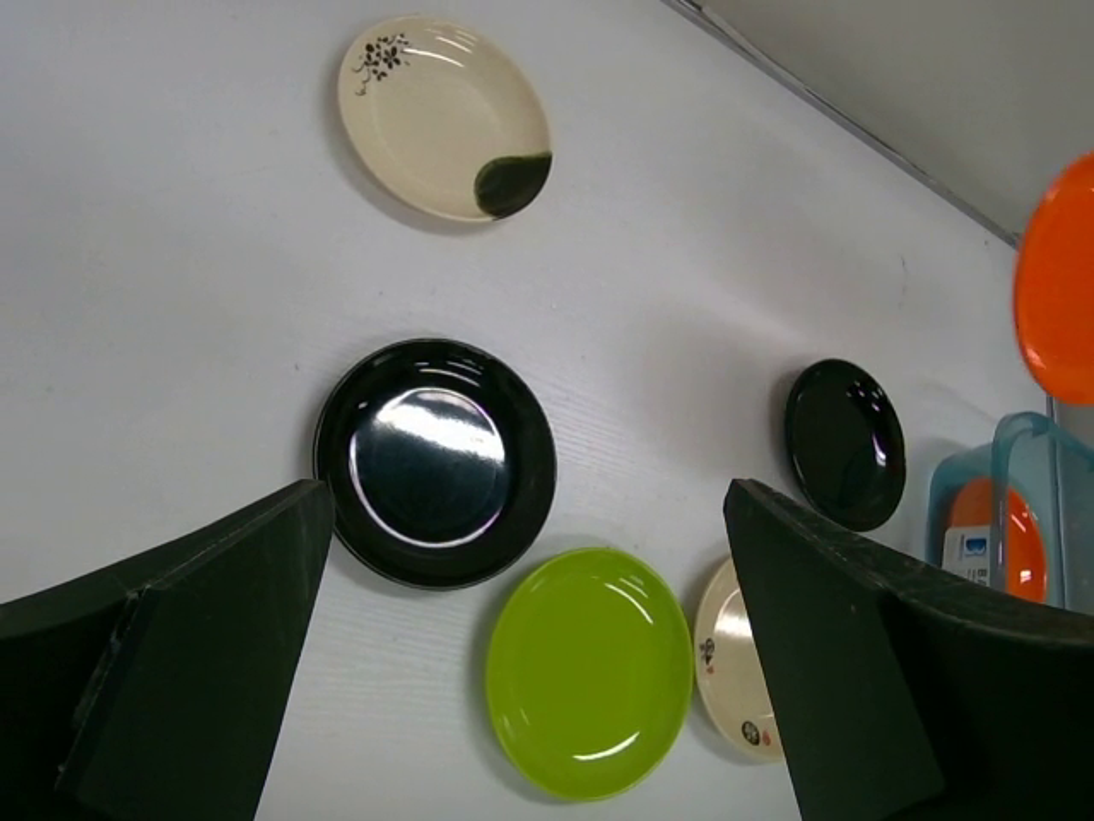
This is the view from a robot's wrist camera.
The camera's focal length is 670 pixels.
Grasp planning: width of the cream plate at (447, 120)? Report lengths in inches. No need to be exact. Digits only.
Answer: 6
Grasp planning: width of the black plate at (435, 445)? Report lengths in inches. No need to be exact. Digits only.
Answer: 6
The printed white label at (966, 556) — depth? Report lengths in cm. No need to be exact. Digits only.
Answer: 56
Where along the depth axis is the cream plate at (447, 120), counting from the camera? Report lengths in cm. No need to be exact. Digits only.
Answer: 46
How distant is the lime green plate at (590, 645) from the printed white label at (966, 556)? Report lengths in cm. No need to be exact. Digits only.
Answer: 35
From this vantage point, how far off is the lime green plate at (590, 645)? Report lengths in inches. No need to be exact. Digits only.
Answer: 17
